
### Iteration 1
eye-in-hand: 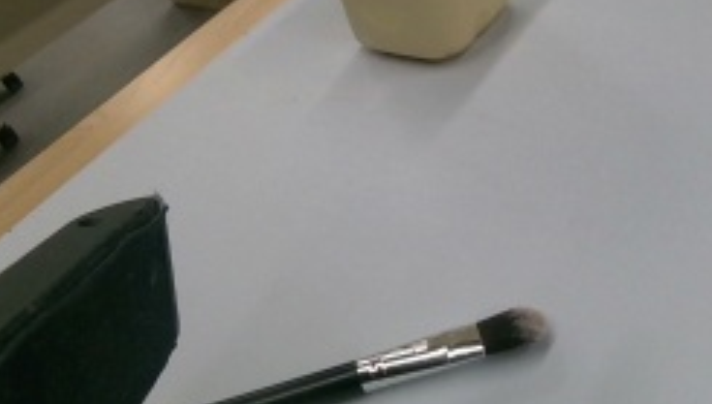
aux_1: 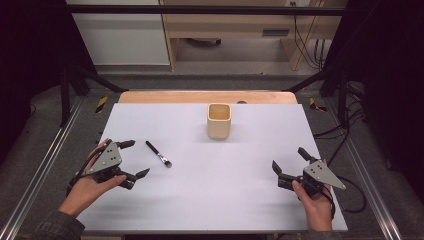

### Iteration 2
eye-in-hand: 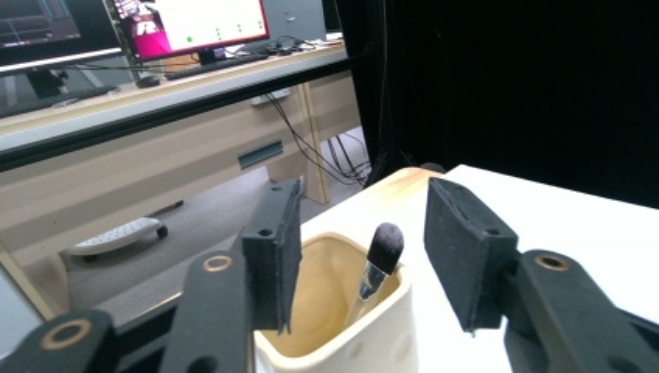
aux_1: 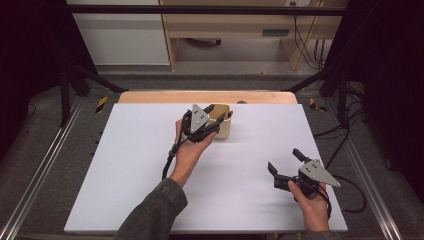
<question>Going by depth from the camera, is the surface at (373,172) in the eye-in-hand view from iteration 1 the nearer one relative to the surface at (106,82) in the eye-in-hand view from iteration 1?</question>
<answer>yes</answer>
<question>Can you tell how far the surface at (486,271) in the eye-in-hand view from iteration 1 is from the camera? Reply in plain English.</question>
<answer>Roughly 9.9 inches.</answer>
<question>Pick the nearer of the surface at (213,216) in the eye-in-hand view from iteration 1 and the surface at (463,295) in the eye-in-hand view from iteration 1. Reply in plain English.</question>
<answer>The surface at (463,295) in the eye-in-hand view from iteration 1.</answer>
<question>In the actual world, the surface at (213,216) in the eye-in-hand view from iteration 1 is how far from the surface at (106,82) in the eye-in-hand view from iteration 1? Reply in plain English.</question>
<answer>About 68.1 inches.</answer>
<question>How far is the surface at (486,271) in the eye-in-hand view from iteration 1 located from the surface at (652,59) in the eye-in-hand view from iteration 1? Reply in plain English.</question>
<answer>Close to 5.9 inches.</answer>
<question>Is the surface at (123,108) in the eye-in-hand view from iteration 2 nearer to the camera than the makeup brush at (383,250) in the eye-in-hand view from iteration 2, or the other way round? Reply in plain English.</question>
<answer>The makeup brush at (383,250) in the eye-in-hand view from iteration 2 is nearer.</answer>
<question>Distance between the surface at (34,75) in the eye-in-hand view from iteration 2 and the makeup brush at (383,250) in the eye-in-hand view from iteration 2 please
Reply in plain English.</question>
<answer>Approximately 67.1 inches.</answer>
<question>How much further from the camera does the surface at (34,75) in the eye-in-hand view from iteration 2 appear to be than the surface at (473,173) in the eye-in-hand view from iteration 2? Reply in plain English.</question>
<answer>Just about 32.7 inches.</answer>
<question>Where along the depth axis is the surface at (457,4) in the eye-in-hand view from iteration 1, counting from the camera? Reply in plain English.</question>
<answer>Roughly 13.2 inches from the viewpoint.</answer>
